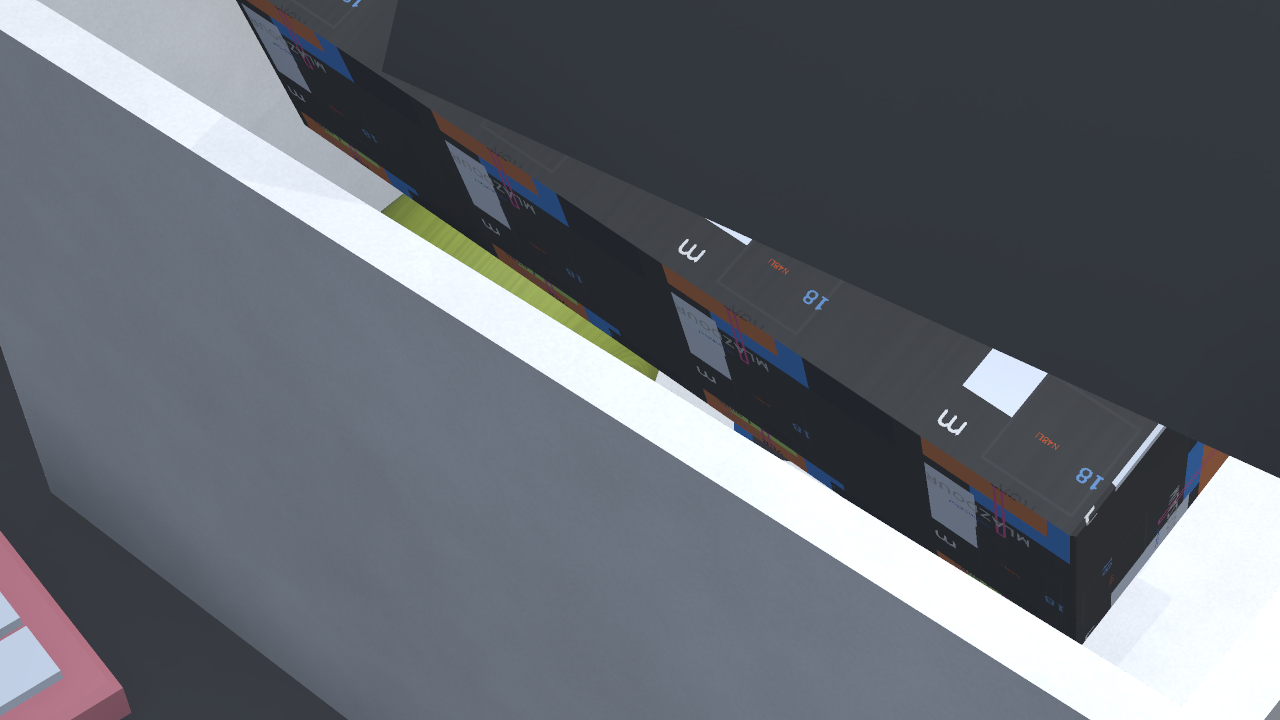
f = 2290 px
Q: What's the distance to the spot at pixel x=691, y=344 from the camera position? Tell me briefly.
A: I'd say 454mm.
Q: Who's closer to the camera, the spot at pixel x=229, y=521 or the spot at pixel x=217, y=205? Tell me briefly.
A: The spot at pixel x=217, y=205 is the nearer one.
Q: Say which is more distant from the camera: the spot at pixel x=963, y=552 or the spot at pixel x=14, y=587. Tell me briefly.
A: The spot at pixel x=14, y=587 is the more distant one.
